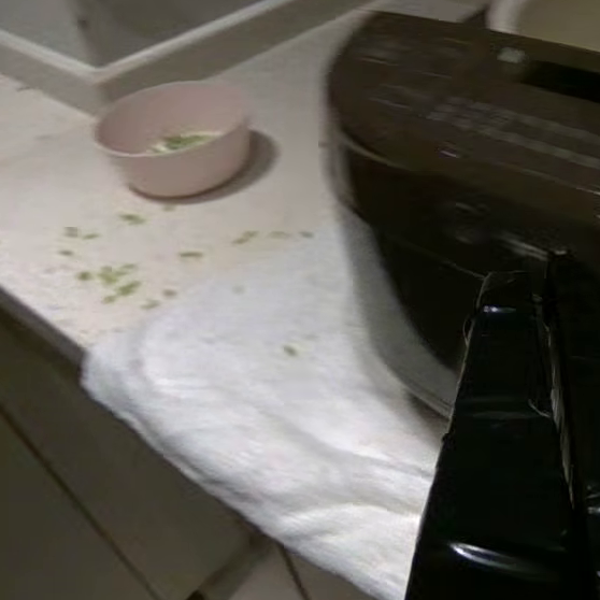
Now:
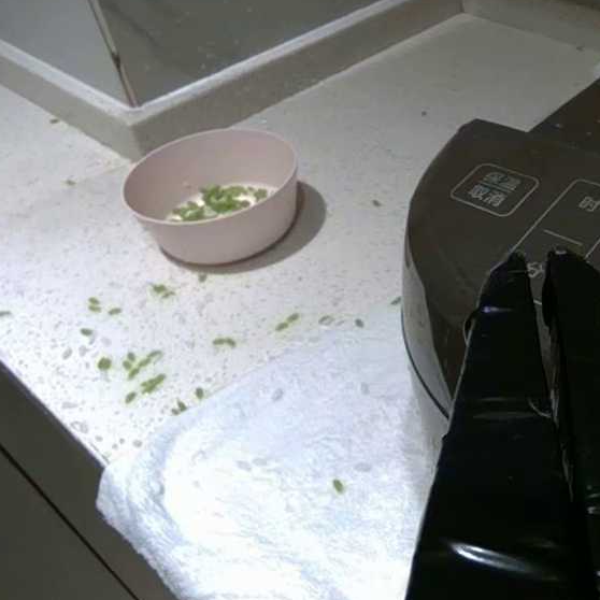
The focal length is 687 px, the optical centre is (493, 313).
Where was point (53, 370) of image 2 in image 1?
[39, 283]
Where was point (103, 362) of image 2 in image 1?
[83, 275]
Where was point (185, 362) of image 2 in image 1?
[156, 272]
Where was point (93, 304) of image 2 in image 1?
[71, 232]
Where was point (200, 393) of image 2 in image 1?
[170, 292]
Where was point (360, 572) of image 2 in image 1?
[312, 410]
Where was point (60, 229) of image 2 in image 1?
[36, 175]
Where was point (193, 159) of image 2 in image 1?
[157, 106]
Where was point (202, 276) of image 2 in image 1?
[168, 207]
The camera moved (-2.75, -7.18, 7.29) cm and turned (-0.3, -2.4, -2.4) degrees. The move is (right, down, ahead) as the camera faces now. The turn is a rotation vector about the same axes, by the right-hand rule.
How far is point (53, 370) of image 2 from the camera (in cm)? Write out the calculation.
Match in image 1: (39, 283)
Lens distortion: small
With the camera's turn undone = (39, 283) rotated by (0.3, 2.4, 2.4) degrees = (81, 262)
Shift in y = 262 - 370 = -108 px
Pixels from centre = 262 - 313 = -51 px
Depth = (focal length × move down - pixels from centre × move ahead) / shift = (687 × (-7.18) - (-51) × 7.29) / (-108) = (-4932.66 - (-371.79)) / (-108) = -4560.87 / (-108) = 42.2 cm
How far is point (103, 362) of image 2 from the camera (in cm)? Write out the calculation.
Match in image 1: (83, 275)
Lens distortion: small
With the camera's turn undone = (83, 275) rotated by (0.3, 2.4, 2.4) degrees = (123, 256)
Shift in y = 256 - 362 = -106 px
Pixels from centre = 256 - 313 = -57 px
Depth = (focal length × move down - pixels from centre × move ahead) / shift = (687 × (-7.18) - (-57) × 7.29) / (-106) = (-4932.66 - (-415.53)) / (-106) = -4517.13 / (-106) = 42.6 cm
